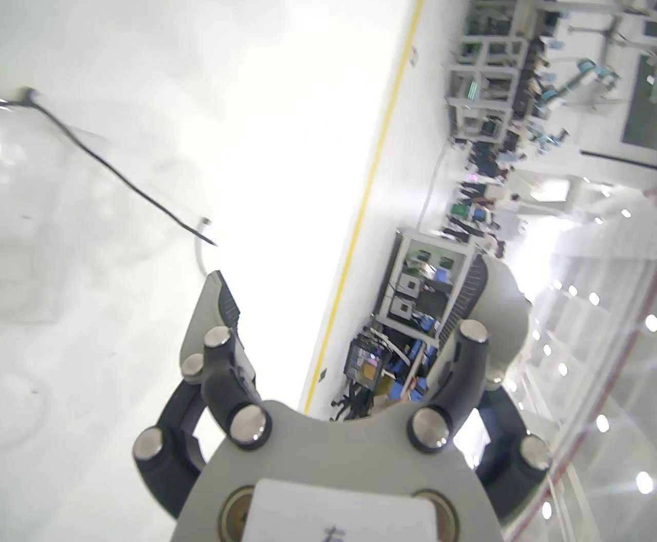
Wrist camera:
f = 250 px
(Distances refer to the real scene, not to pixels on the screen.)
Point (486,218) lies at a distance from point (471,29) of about 302.8 centimeters.
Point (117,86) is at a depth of 12.7 centimeters.
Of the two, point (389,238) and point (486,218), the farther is point (486,218).
